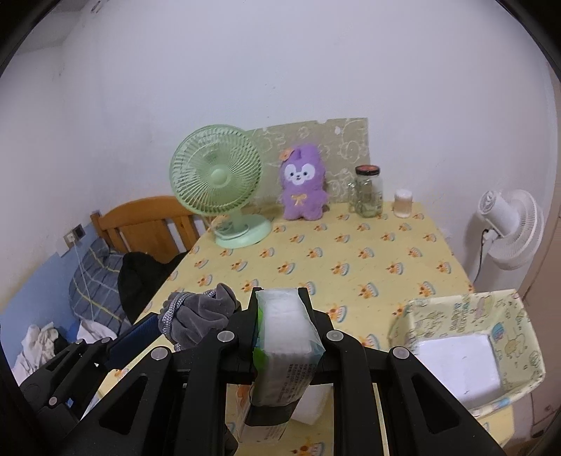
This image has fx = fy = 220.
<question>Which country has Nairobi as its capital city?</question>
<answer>Nairobi is the capital of Kenya.</answer>
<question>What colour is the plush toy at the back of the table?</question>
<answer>The plush toy is purple.</answer>
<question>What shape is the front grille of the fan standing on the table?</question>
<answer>The fan's front grille is round.</answer>
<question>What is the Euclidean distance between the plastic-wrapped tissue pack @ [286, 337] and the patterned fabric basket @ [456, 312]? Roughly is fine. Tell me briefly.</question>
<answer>Estimated: 273 mm.</answer>
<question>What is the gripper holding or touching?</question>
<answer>The gripper is holding a white, plastic-wrapped pack that looks like tissues.</answer>
